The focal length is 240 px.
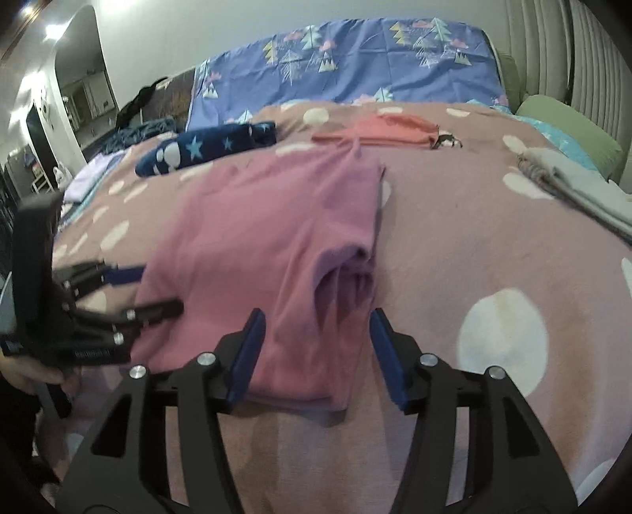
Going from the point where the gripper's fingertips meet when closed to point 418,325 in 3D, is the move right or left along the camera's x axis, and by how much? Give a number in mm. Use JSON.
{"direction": "right", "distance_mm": 58}

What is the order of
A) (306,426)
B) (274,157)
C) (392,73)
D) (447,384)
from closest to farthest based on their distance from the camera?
1. (447,384)
2. (306,426)
3. (274,157)
4. (392,73)

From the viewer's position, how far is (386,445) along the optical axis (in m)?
0.09

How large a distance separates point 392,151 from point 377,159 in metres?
0.05

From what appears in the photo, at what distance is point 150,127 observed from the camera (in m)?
0.95

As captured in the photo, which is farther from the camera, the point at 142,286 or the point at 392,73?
the point at 392,73

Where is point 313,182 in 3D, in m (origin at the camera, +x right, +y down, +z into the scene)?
(-0.003, -0.065, 0.226)

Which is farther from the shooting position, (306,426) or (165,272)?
(165,272)

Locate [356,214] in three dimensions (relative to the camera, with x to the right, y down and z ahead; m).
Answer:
(0.031, -0.028, 0.183)

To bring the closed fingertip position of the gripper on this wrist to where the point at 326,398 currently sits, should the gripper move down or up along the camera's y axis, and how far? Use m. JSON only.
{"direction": "down", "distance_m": 0.040}

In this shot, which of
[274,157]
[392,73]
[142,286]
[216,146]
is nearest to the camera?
[142,286]

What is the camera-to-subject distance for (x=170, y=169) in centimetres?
52.6

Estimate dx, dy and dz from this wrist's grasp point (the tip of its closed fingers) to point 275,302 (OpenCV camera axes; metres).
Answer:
(-0.027, -0.004, 0.019)

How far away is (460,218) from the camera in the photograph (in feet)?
0.55

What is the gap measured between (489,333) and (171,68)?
182.2cm

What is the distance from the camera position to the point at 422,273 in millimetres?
147

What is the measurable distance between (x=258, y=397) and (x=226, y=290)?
82mm

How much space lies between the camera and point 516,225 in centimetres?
14.8

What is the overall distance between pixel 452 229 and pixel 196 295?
0.21 meters

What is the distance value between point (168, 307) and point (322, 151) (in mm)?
247

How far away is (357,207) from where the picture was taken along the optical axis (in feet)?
0.62

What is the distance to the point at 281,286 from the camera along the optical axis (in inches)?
6.02

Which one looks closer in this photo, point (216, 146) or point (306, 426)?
point (306, 426)

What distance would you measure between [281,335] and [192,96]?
4.365ft

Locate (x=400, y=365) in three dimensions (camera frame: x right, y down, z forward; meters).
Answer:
(0.030, 0.041, 0.076)

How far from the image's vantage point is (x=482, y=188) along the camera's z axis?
0.19 meters

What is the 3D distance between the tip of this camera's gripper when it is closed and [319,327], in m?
0.007
